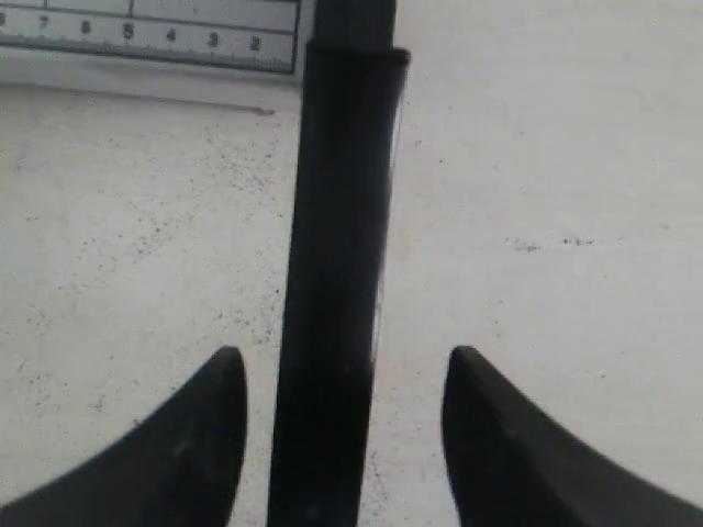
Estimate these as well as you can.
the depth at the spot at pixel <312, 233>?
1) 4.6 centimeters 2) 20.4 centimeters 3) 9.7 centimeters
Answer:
3
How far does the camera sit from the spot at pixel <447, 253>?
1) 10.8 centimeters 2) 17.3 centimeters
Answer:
2
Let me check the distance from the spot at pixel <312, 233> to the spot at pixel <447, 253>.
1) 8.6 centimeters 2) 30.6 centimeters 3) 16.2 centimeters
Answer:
1
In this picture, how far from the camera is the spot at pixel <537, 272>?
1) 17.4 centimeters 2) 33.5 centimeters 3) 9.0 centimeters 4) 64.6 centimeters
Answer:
1
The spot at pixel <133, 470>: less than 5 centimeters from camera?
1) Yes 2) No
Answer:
2
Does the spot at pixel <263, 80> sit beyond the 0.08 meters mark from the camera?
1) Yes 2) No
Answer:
1
